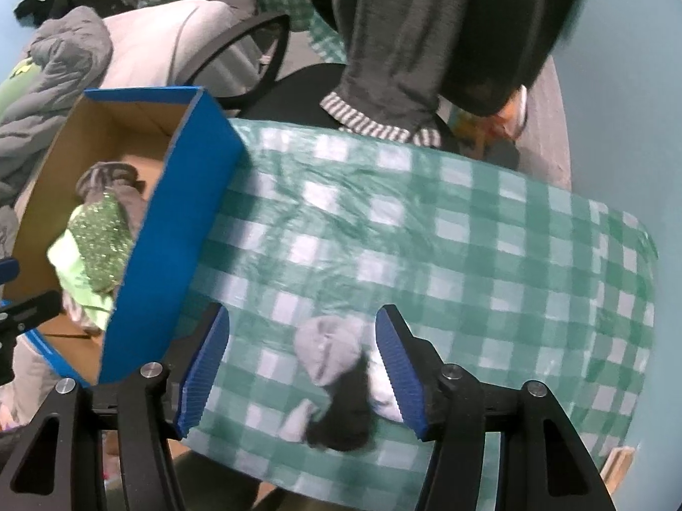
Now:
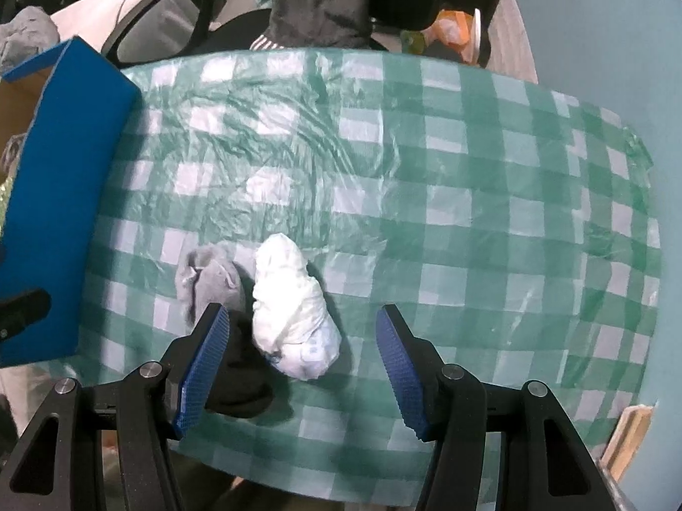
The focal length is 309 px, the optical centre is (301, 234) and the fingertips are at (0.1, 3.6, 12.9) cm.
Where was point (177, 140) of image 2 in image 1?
[292, 211]
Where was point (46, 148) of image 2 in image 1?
[168, 194]
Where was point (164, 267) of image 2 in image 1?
[276, 325]
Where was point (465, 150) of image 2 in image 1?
[523, 253]
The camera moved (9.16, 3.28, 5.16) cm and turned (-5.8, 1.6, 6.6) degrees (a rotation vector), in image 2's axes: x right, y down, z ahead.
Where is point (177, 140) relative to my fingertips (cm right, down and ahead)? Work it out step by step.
Same point in image 1: (292, 211)
Lens distortion: too large to triangulate
Depth ≈ 25.8 cm
Right of the camera ≈ -11.4 cm
Down from the camera ≈ -8.7 cm
From the fingertips = (right, down, depth) - fingertips = (-11.4, -8.7, 25.8) - (0.1, 3.6, 12.9) = (-11.5, -12.3, 12.9) cm
Between the fingers? no
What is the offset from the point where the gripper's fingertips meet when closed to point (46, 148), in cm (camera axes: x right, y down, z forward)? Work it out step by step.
Same point in image 1: (168, 194)
Lens distortion: too large to triangulate
Depth ≈ 18.5 cm
Right of the camera ≈ -21.5 cm
Down from the camera ≈ -7.3 cm
From the fingertips = (right, down, depth) - fingertips = (-21.5, -7.3, 18.5) - (0.1, 3.6, 12.9) = (-21.6, -10.9, 5.6) cm
Between the fingers? no
